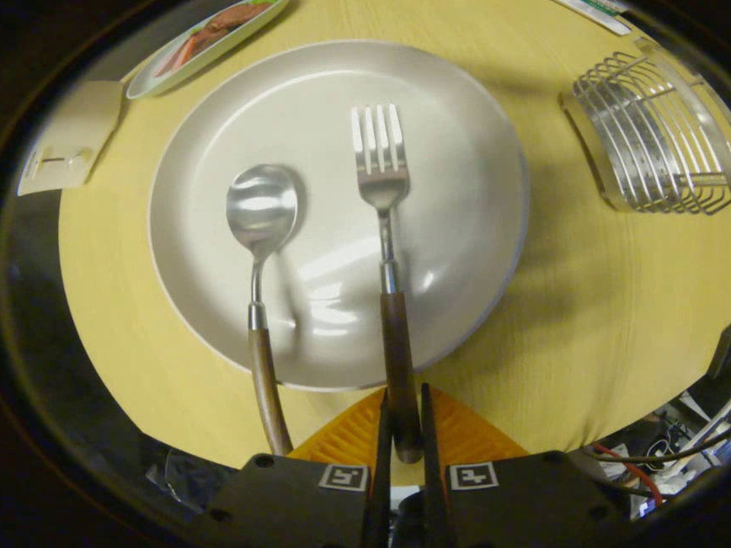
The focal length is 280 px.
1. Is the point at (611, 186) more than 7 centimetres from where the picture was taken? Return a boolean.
True
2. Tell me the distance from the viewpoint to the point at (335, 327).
15.4 centimetres
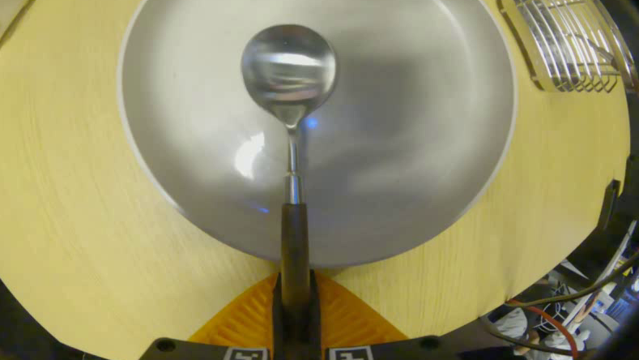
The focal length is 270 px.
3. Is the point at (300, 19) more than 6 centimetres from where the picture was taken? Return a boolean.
True
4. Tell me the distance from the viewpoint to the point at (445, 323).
19.6 centimetres
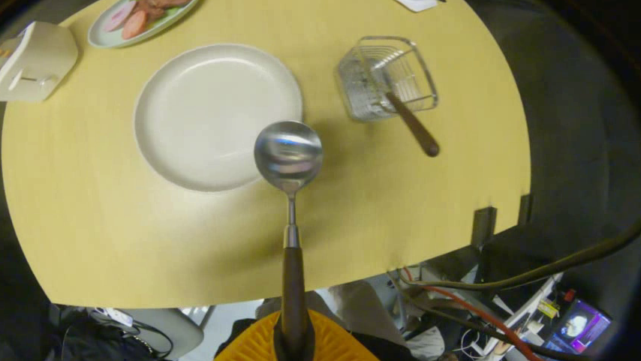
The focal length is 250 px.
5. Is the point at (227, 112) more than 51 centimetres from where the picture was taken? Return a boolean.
False
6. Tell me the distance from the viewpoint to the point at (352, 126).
32.6 centimetres
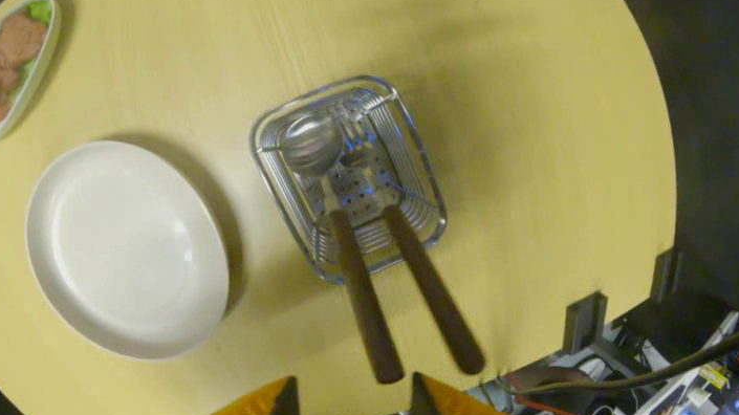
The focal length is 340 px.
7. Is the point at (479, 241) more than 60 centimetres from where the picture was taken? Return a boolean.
False
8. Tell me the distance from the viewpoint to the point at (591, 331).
31.8 centimetres
